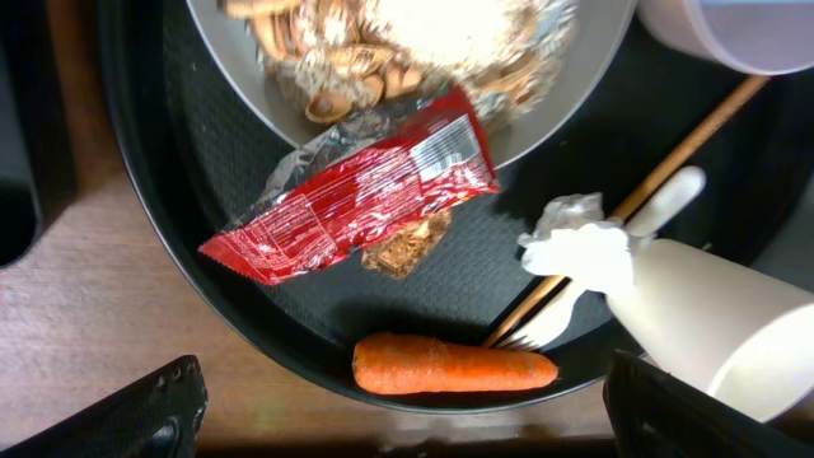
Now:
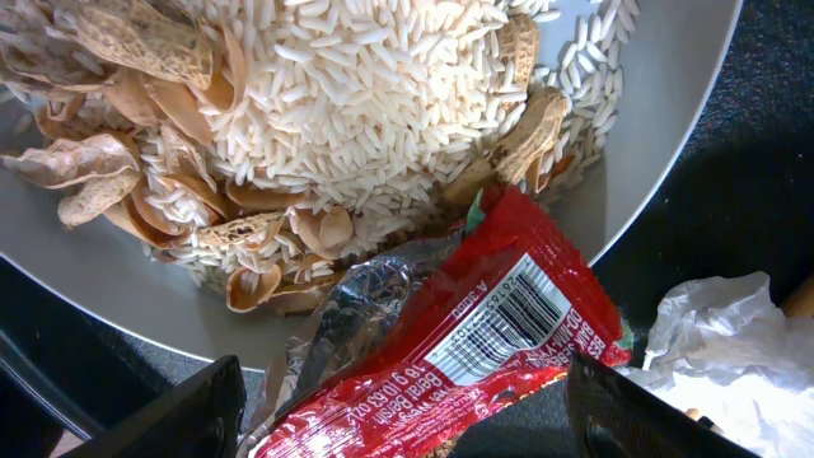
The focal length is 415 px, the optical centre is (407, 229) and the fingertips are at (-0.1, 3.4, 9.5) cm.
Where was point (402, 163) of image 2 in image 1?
[458, 58]
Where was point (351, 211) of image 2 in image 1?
[422, 74]
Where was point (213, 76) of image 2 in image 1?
out of view
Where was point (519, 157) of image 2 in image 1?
[512, 78]
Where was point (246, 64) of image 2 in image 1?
out of view
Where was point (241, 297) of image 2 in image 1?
[316, 111]
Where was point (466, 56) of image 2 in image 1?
[507, 15]
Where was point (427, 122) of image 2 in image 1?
[479, 40]
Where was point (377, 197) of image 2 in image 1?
[437, 72]
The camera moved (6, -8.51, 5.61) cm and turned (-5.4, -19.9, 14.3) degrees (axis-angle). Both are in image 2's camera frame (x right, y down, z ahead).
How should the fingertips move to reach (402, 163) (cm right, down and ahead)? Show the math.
Match in image 1: (458, 58)
Lens distortion: small
Corrected for the turn = (458, 58) rotated by (5.4, 19.9, -14.3) degrees = (564, -37)
Disparity in y = -37 − 163 = -200 px
Pixels from centre = -37 − 229 = -266 px
Depth = (focal length × move down − pixels from centre × move ahead) ÷ disparity = (415 × (-8.51) − (-266) × 5.61) ÷ (-200) = (-3531.65 − (-1492.26)) ÷ (-200) = -2039.39 ÷ (-200) = 10.2 cm
Right of the camera = (x − centre x) × depth ÷ focal length = (402 − 407) × 10.2 ÷ 415 = -0.1 cm
Down from the camera = (y − centre y) × depth ÷ focal length = (163 − 229) × 10.2 ÷ 415 = -1.6 cm
Offset = (right, down, depth) − fingertips = (-0.1, -1.6, 10.2) − (-0.1, 3.4, 9.5) = (0.0, -5.0, 0.7) cm
Between the fingers? no
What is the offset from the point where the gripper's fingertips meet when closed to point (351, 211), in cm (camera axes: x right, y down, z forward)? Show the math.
Match in image 1: (422, 74)
Lens distortion: small
Corrected for the turn = (422, 74) rotated by (5.4, 19.9, -14.3) degrees = (527, -1)
Disparity in y = -1 − 211 = -212 px
Pixels from centre = -1 − 229 = -230 px
Depth = (focal length × move down − pixels from centre × move ahead) ÷ disparity = (415 × (-8.51) − (-230) × 5.61) ÷ (-212) = (-3531.65 − (-1290.3)) ÷ (-212) = -2241.35 ÷ (-212) = 10.6 cm
Right of the camera = (x − centre x) × depth ÷ focal length = (351 − 407) × 10.6 ÷ 415 = -1.4 cm
Down from the camera = (y − centre y) × depth ÷ focal length = (211 − 229) × 10.6 ÷ 415 = -0.5 cm
Offset = (right, down, depth) − fingertips = (-1.4, -0.5, 10.6) − (-0.1, 3.4, 9.5) = (-1.3, -3.9, 1.1) cm
Between the fingers? no
